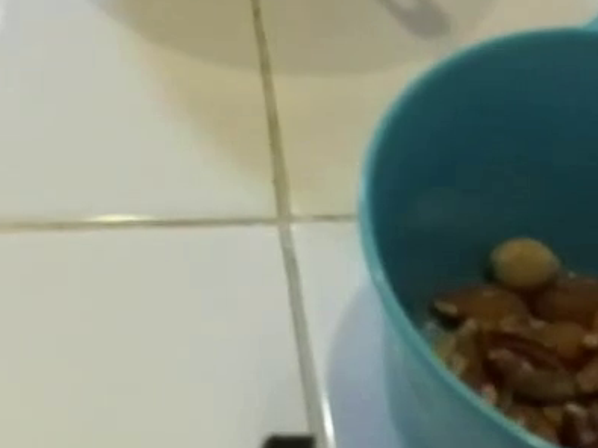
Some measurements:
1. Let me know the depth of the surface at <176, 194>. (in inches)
The z-distance from the camera to the surface at <176, 194> is 10.0 inches.
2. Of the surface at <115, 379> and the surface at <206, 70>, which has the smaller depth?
Looking at the surface at <115, 379> and the surface at <206, 70>, what sits nearer the lens is the surface at <115, 379>.
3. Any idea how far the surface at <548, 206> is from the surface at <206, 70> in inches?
A straight line from the surface at <548, 206> to the surface at <206, 70> would be 3.9 inches long.
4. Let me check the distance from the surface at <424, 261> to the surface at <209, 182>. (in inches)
Taking depth into account, the surface at <424, 261> and the surface at <209, 182> are 2.5 inches apart.
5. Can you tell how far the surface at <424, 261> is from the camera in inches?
The depth of the surface at <424, 261> is 8.5 inches.
